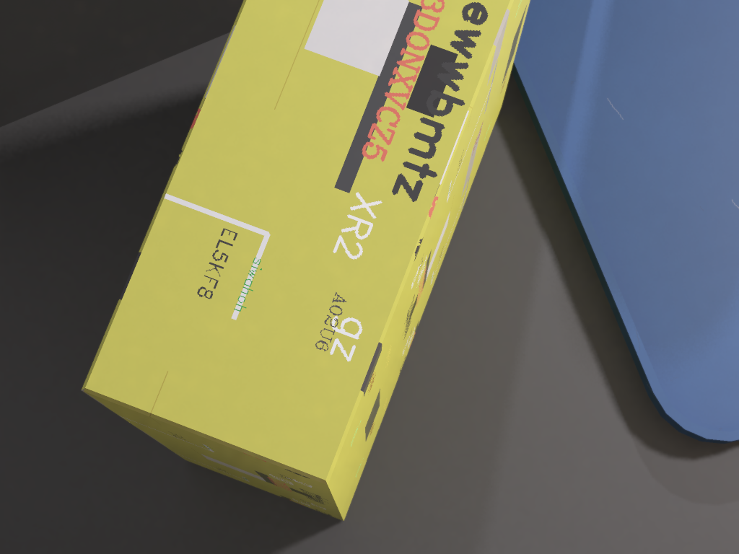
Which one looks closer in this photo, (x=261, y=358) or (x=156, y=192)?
(x=261, y=358)

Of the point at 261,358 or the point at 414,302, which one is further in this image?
the point at 414,302

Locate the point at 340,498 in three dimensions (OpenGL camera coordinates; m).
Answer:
(-0.008, -0.064, -0.469)

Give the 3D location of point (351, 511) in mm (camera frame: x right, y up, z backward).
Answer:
(-7, -84, -577)

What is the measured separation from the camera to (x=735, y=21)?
0.608 m

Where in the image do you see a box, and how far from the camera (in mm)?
(305,236), 378 mm

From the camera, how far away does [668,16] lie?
1.996ft

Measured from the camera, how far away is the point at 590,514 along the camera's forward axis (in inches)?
22.71

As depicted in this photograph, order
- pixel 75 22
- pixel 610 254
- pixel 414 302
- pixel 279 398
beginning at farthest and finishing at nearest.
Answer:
pixel 610 254 > pixel 75 22 > pixel 414 302 > pixel 279 398

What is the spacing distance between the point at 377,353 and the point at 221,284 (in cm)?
3.9

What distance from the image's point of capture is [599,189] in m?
0.596

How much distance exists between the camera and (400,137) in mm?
382

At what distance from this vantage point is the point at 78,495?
0.578 meters

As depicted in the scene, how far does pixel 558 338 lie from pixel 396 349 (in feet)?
0.432

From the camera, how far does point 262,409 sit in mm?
370

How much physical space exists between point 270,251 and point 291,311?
1.5 centimetres

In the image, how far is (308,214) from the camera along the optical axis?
1.243ft

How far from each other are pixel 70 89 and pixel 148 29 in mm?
43
